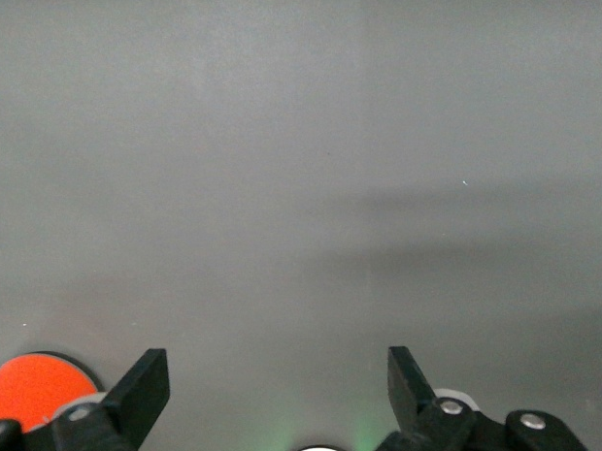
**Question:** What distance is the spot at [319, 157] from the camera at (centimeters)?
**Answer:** About 51 centimeters.

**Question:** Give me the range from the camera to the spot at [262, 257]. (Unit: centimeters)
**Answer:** About 56 centimeters.

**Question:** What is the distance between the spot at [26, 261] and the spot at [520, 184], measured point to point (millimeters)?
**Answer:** About 740 millimeters.

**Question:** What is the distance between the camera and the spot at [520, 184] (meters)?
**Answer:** About 0.51 meters.

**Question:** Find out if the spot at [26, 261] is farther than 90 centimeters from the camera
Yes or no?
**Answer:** No.

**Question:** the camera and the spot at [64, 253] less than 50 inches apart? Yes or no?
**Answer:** Yes.

